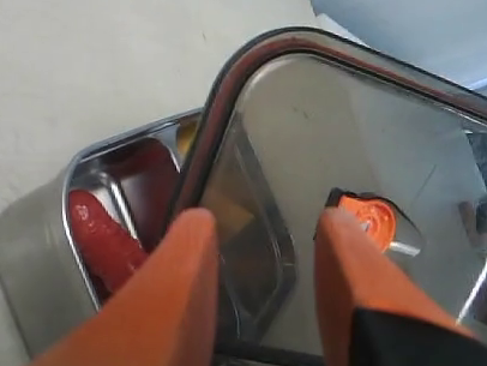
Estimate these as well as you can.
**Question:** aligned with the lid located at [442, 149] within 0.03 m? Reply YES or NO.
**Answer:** NO

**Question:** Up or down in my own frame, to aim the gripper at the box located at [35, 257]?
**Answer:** Shift down.

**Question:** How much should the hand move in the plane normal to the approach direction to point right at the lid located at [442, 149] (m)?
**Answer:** You'd move 0.069 m right and 0.028 m down.

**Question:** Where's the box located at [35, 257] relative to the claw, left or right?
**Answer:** Left.

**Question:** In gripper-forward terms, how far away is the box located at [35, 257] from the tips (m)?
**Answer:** Around 0.130 m forward.

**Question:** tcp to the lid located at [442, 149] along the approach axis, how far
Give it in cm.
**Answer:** Something like 10.8 cm.

